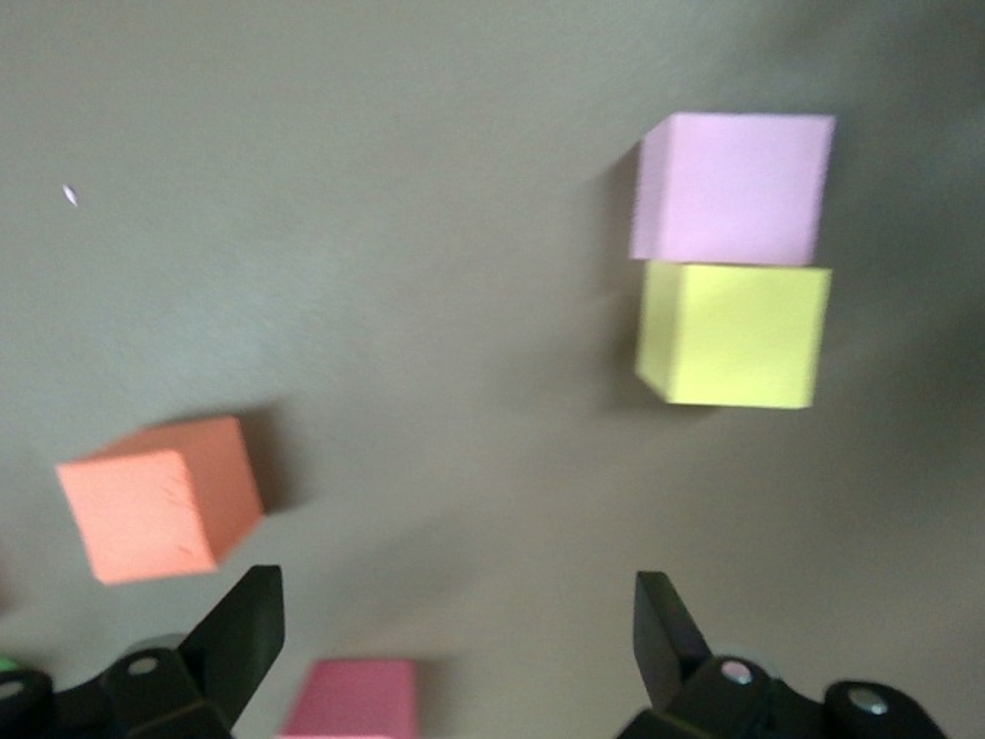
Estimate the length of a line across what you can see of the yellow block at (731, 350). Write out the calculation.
Actual span ≈ 5.8 cm
Endpoints: (729, 404), (735, 267)
Span in pixels = √((735 - 729)² + (404 - 267)²) = 137 px
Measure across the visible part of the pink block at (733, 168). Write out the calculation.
Actual span ≈ 5.8 cm
Endpoints: (730, 262), (735, 114)
Span in pixels = √((735 - 730)² + (262 - 114)²) = 148 px
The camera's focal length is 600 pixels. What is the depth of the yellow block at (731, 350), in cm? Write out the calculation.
Depth = focal length × actual span / span in pixels = 600 × 5.8 / 137 = 25.4 cm
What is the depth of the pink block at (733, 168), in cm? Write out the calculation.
Depth = focal length × actual span / span in pixels = 600 × 5.8 / 148 = 23.5 cm
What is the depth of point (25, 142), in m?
0.30
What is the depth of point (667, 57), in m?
0.29
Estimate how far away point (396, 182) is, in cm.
30.1
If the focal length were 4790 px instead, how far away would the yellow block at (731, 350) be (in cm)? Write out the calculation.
Depth = focal length × actual span / span in pixels = 4790 × 5.8 / 137 = 202.8 cm
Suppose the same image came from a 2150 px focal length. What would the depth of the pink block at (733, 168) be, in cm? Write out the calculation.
Depth = focal length × actual span / span in pixels = 2150 × 5.8 / 148 = 84.3 cm
